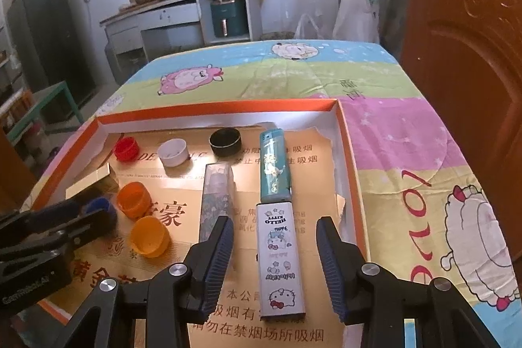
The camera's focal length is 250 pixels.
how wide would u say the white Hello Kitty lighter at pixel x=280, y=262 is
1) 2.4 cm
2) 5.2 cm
1

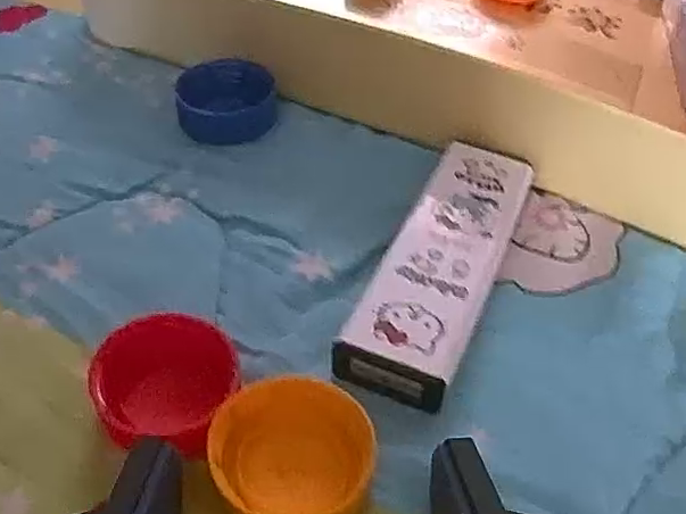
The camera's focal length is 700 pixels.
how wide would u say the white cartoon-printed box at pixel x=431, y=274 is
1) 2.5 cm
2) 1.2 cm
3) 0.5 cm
1

